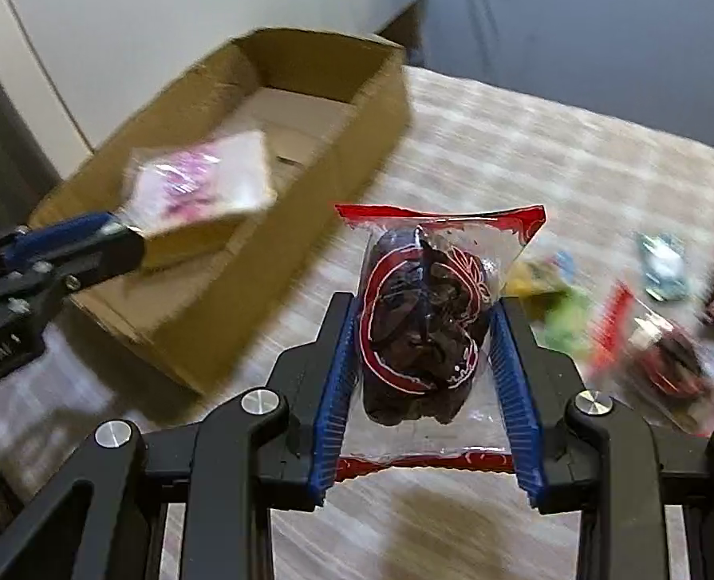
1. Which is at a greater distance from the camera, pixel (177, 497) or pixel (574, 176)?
pixel (574, 176)
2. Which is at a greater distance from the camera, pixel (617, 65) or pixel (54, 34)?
pixel (617, 65)
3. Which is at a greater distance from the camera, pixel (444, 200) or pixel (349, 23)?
pixel (349, 23)
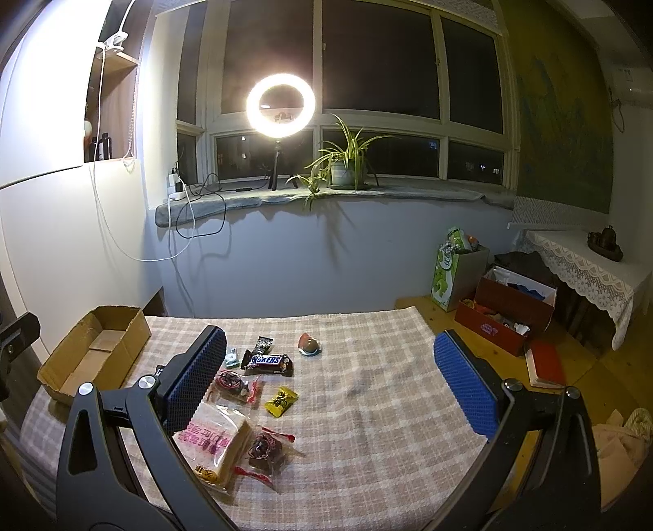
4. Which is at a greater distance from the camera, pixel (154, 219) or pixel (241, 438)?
pixel (154, 219)
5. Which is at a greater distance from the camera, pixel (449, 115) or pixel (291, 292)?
pixel (449, 115)
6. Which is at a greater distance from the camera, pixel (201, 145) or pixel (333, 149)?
pixel (201, 145)
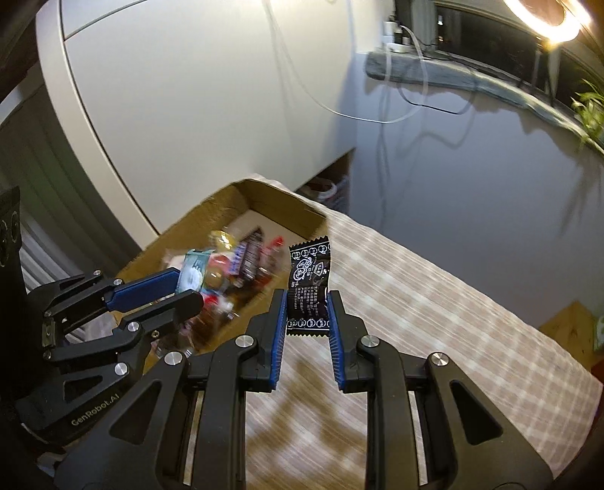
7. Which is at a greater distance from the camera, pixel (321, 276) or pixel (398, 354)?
pixel (321, 276)
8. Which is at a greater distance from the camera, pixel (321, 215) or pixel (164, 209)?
pixel (164, 209)
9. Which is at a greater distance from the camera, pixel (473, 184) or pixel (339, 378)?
pixel (473, 184)
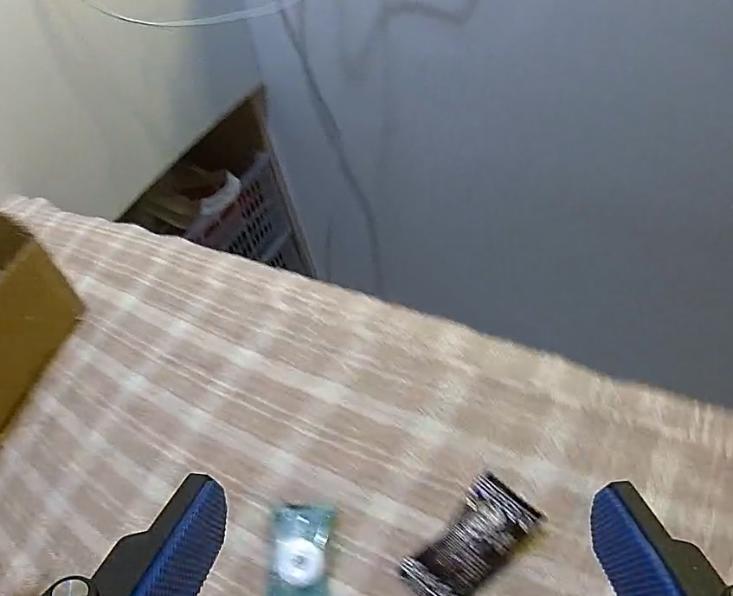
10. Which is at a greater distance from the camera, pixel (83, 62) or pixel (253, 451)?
pixel (83, 62)
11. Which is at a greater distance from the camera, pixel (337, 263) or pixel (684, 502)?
pixel (337, 263)
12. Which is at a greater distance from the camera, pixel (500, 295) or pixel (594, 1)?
pixel (500, 295)
